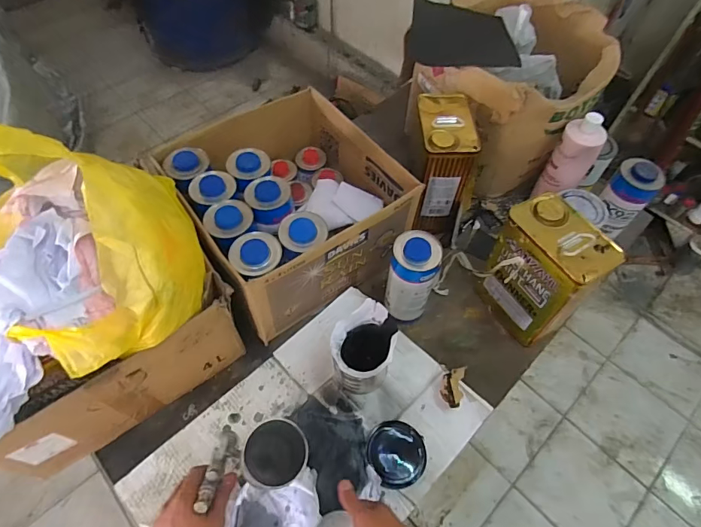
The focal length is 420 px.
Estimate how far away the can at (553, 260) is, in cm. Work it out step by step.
Edges: (591, 224), (497, 319)
Real size ≈ 24.1 cm
Size in the image = sqrt((591 - 497)^2 + (319 - 224)^2) = 134 px
Depth = focal length * real size / size in the image = 420 * 24.1 / 134 = 75.5 cm
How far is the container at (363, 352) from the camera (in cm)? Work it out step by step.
Edges: (370, 298), (347, 394)
Real size ≈ 17.4 cm
Size in the image = sqrt((370 - 347)^2 + (394 - 298)^2) = 99 px
Depth = focal length * real size / size in the image = 420 * 17.4 / 99 = 73.8 cm
